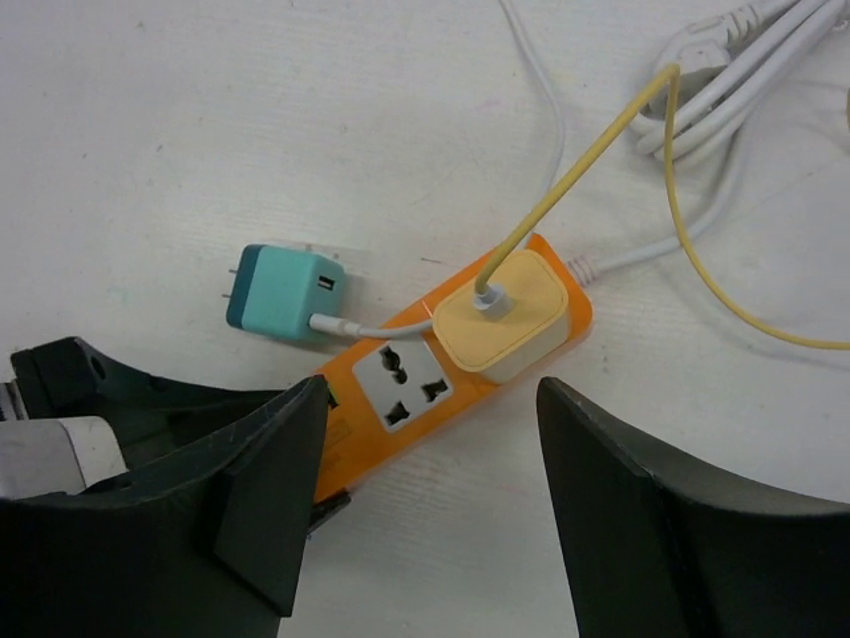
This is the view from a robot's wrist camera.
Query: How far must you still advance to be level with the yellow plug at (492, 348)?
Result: Around 3 cm
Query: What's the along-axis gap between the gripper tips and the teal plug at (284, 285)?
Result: Around 8 cm
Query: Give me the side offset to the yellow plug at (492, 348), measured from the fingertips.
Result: Right: 2 cm
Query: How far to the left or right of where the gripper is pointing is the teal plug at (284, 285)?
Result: Left: 7 cm
